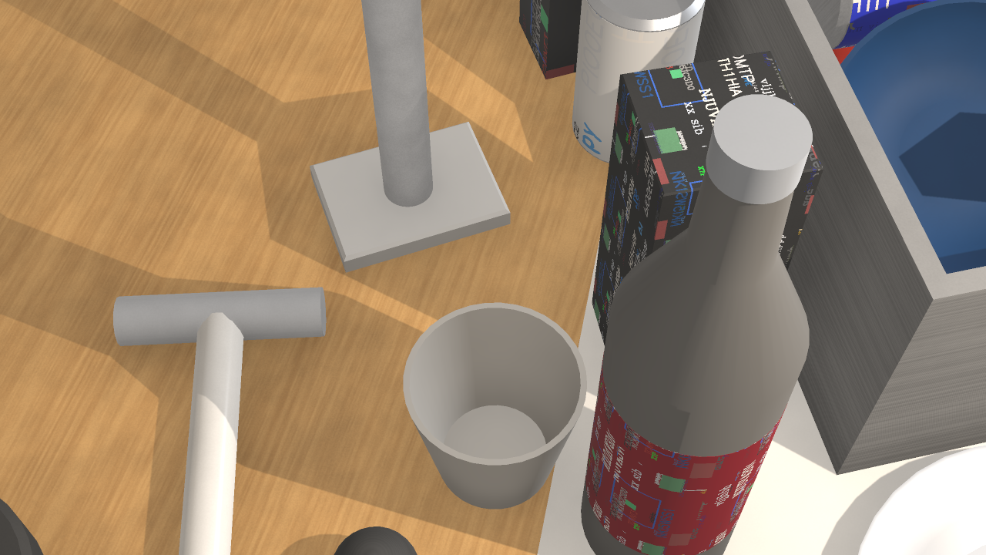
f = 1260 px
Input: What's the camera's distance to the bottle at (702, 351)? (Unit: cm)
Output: About 44.7 centimetres
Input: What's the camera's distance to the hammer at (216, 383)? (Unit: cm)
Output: About 65.1 centimetres
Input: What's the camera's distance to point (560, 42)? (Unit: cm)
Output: About 77.2 centimetres
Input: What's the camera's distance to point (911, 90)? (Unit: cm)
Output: About 67.3 centimetres
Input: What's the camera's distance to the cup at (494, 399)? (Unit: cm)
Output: About 66.4 centimetres
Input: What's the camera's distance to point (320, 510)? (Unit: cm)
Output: About 64.0 centimetres
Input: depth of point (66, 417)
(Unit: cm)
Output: About 66.9 centimetres
